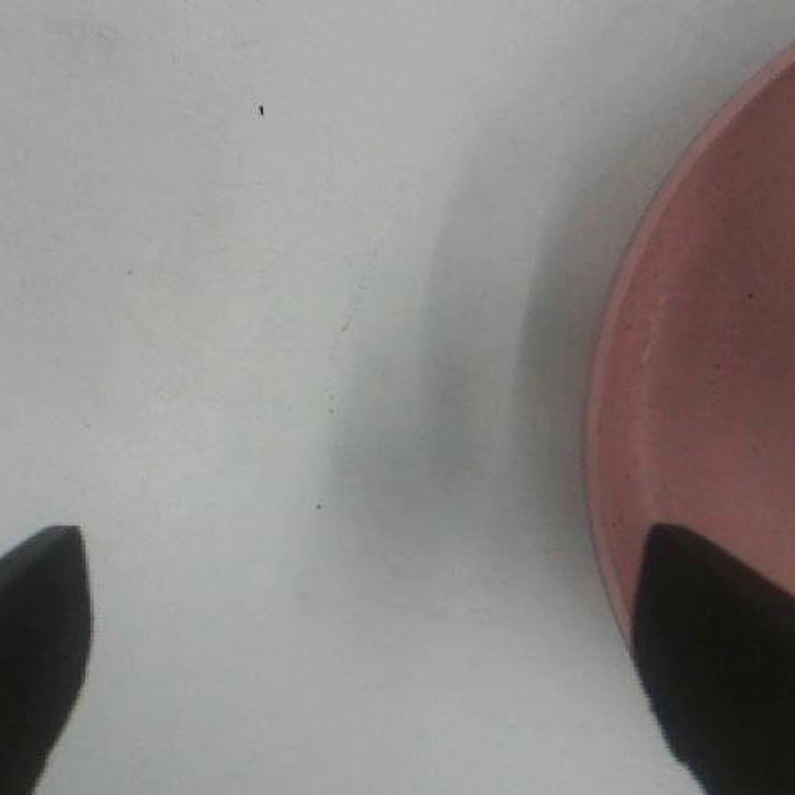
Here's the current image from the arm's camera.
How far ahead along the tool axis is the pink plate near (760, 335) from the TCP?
90 millimetres
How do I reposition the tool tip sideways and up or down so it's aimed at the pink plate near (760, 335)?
right: 99 millimetres, up: 7 millimetres
